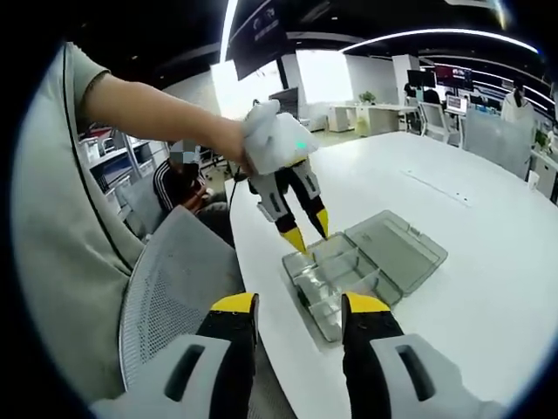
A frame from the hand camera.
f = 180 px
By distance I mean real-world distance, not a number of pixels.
| dist point <414, 82> to point <421, 223> | 4.076 m |
| closest between point <421, 223> and point <202, 292> | point <202, 292> |
| point <434, 233> depth estimate | 0.309 m |
| d_depth(point <391, 106>, point <225, 201>) | 2.186 m |
| point <414, 82> depth (from camera) | 2.448 m |
| depth reading for point <281, 369> | 0.179 m |
| estimated 3D distance, point <225, 201> to point <434, 233> | 1.132 m |
